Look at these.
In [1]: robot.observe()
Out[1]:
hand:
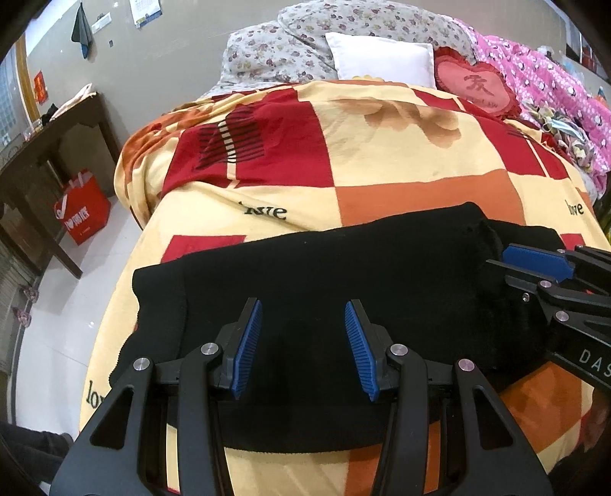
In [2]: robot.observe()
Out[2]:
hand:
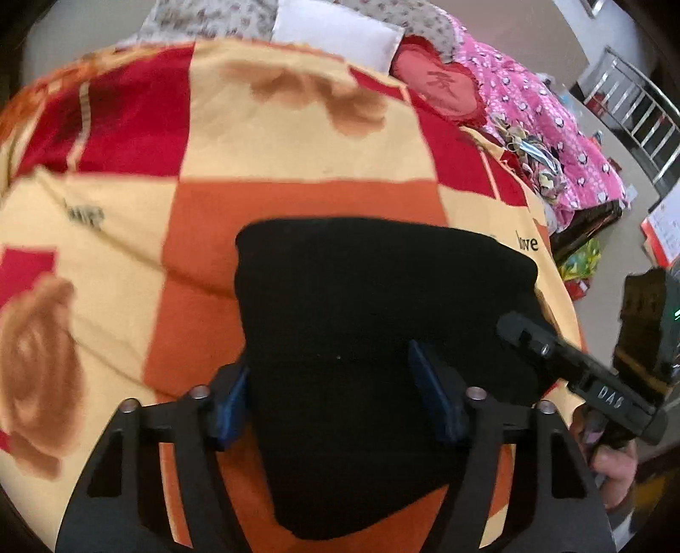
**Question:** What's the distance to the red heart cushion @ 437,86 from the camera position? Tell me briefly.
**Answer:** Estimated at 25.7 inches.

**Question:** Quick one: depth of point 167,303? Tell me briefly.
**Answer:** Depth: 5.0 inches.

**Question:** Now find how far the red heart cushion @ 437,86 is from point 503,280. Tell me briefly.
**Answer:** Just about 33.3 inches.

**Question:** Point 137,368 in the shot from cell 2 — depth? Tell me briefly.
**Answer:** Roughly 4.0 inches from the viewpoint.

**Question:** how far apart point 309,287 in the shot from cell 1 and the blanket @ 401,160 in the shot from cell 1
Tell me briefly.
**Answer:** About 8.1 inches apart.

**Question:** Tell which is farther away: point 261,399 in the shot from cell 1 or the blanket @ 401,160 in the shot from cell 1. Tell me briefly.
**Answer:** The blanket @ 401,160 in the shot from cell 1, I'd say.

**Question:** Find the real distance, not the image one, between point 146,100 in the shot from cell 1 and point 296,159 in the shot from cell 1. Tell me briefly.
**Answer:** Around 54.0 inches, point to point.

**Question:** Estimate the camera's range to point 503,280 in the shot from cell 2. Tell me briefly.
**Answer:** That's 6.1 inches.

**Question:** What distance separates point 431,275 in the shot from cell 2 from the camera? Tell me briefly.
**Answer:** It's roughly 5.4 inches from the lens.

